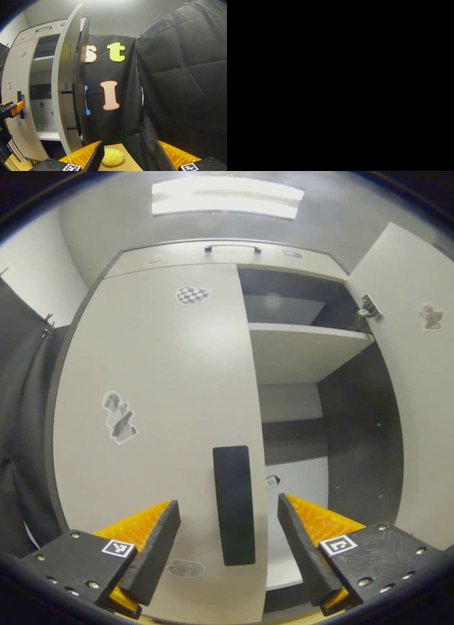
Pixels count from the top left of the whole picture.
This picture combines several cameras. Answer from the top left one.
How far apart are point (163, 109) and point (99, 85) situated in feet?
1.929

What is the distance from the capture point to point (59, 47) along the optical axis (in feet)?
0.645

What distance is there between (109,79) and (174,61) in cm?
60.2

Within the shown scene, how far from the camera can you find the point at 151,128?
766mm

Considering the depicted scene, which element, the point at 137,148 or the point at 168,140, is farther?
the point at 137,148

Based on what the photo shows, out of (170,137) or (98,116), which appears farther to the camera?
(98,116)

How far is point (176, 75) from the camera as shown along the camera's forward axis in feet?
1.703

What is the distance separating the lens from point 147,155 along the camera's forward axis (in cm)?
71.3

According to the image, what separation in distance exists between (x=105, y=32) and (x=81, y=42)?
2.783 feet

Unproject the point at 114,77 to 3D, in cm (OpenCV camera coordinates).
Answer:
(0.5, -8.3, 97.4)

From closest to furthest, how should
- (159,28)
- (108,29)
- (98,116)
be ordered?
(159,28) → (98,116) → (108,29)

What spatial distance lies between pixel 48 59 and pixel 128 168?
82.9 cm

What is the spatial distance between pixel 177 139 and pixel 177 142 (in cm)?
2.5

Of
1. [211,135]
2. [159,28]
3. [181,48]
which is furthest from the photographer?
[159,28]

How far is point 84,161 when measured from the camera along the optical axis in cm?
7.8

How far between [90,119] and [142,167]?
0.800m

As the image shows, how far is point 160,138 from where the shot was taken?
0.656 meters

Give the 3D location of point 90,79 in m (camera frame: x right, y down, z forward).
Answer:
(-0.213, -0.064, 0.938)

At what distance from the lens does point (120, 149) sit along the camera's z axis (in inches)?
28.72

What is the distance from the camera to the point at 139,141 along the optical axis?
833mm

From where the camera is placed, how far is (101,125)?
2.851 ft

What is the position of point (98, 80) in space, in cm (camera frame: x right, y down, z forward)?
(-14.3, -5.9, 94.9)

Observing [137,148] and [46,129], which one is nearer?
[46,129]
